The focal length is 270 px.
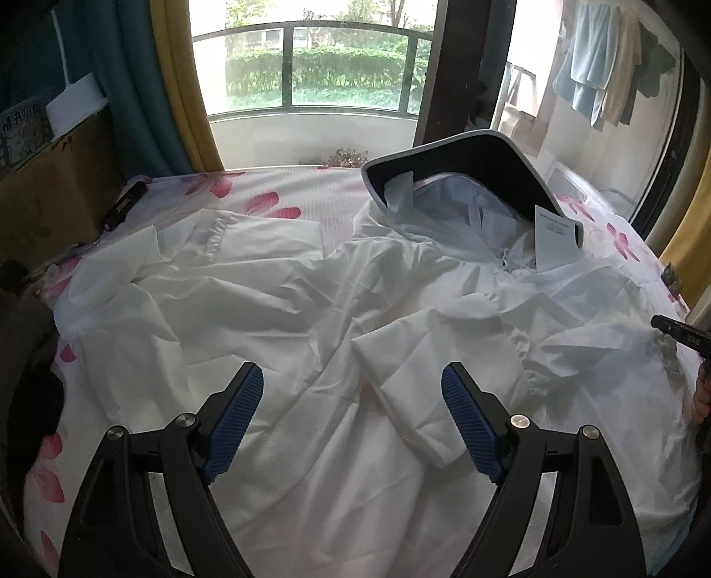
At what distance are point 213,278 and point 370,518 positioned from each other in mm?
182

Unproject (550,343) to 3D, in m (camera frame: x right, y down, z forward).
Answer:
(0.146, 0.038, 0.161)

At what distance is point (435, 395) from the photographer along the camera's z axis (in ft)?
0.457

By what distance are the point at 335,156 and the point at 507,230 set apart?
1.508m

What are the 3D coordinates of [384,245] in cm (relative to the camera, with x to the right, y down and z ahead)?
(2.2, -3.2, 18.9)

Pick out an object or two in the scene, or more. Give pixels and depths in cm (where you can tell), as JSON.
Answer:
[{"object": "white paper tag", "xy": [554, 240], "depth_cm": 22.9}, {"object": "brown cardboard box", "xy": [49, 200]}, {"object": "big white thin-fabric garment", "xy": [275, 284], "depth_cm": 18.8}]

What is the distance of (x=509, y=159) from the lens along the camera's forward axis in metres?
0.245

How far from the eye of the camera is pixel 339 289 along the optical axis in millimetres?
178

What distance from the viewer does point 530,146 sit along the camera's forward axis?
4.990 ft

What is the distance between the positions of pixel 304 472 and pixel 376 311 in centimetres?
10.0

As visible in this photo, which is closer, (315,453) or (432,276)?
(315,453)

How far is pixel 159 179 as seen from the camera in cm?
28.8

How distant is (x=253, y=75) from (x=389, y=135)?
95.3 cm

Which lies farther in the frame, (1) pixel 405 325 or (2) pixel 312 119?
(2) pixel 312 119

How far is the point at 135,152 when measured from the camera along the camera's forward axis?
247 mm

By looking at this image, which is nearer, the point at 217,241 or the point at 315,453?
the point at 315,453

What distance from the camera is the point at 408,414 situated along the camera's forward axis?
0.435ft

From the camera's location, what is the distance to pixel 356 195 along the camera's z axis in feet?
0.967
